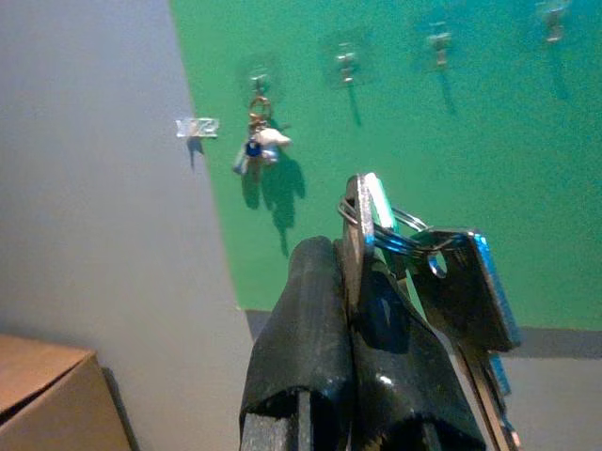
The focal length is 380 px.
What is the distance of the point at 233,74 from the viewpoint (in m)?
0.397

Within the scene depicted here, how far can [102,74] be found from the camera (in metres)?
0.462

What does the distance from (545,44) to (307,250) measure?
32.5 cm

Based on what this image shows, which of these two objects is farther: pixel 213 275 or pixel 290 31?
pixel 213 275

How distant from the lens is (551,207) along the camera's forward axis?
350 mm

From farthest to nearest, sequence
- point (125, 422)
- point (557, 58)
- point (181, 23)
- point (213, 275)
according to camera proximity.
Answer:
point (125, 422)
point (213, 275)
point (181, 23)
point (557, 58)

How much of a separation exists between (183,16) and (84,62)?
0.546ft

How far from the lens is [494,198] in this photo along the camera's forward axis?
363mm

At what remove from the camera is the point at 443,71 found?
33.4cm

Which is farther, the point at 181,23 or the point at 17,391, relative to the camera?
the point at 17,391

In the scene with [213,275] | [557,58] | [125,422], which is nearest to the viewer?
[557,58]

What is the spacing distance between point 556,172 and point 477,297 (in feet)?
1.079

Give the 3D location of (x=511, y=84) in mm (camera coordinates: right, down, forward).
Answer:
(174, -120, 321)

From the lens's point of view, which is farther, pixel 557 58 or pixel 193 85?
pixel 193 85

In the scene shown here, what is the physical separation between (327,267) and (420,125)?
0.315m

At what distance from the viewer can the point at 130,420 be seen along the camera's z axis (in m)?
0.819

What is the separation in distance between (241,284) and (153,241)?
15.0cm

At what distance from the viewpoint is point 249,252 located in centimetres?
49.0

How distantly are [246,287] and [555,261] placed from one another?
14.13 inches

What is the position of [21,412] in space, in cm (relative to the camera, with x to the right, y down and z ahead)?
(-45.9, 30.2, 61.0)

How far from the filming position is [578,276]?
36.6 cm

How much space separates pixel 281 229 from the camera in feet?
1.501

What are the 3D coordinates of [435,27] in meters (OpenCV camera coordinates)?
(0.111, -0.168, 0.323)
